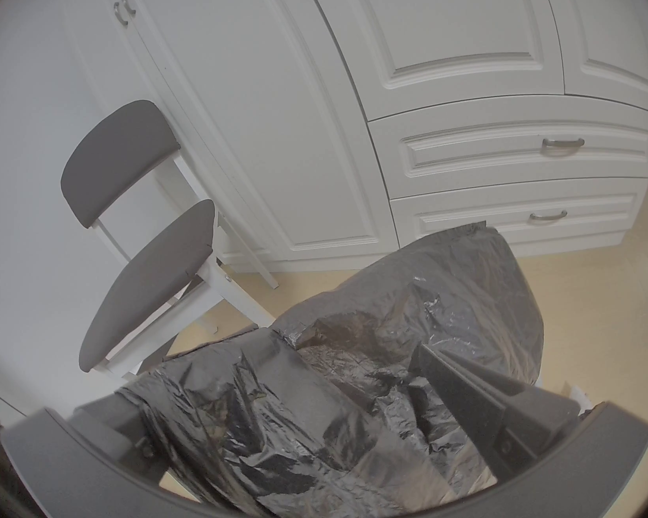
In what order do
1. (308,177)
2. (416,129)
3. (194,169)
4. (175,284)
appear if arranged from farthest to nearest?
(194,169) → (308,177) → (416,129) → (175,284)

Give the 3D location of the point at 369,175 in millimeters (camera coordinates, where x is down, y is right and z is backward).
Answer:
(-182, 100, -418)

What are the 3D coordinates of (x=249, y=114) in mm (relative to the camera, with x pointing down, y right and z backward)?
(-315, -164, -367)

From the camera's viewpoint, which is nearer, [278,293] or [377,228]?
[377,228]

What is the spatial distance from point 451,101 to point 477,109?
4.9 cm

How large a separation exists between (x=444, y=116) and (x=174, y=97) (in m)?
0.621

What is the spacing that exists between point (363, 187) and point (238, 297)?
1.147 feet

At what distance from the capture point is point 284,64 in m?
0.274

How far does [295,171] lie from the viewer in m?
0.459

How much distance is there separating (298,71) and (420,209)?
391 mm

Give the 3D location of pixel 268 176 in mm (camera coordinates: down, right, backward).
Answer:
(-212, -142, -487)

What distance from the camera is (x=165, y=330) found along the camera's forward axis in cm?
27.1

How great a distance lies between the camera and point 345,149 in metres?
0.386

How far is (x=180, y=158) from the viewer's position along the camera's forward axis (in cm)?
45.1

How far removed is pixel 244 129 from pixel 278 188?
0.171 meters

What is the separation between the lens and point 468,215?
0.418 metres

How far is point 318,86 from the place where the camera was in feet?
0.977

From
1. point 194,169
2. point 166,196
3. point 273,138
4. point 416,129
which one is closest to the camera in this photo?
point 416,129

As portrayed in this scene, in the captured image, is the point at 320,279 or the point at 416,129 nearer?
the point at 416,129

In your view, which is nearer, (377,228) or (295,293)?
(377,228)

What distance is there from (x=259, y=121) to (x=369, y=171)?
10.54 inches

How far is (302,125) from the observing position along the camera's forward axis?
14.42 inches

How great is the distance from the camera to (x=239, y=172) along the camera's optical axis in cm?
49.5
